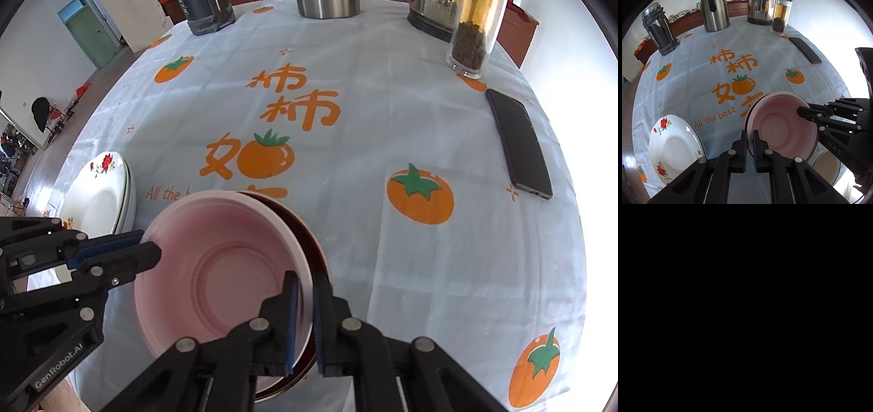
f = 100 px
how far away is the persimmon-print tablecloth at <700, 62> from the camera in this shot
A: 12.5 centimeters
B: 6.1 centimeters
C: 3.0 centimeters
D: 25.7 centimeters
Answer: D
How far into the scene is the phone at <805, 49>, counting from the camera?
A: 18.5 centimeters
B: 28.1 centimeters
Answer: B
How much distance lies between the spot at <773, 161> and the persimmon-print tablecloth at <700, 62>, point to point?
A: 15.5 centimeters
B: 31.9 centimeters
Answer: B
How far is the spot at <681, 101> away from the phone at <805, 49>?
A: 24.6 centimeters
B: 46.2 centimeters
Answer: B
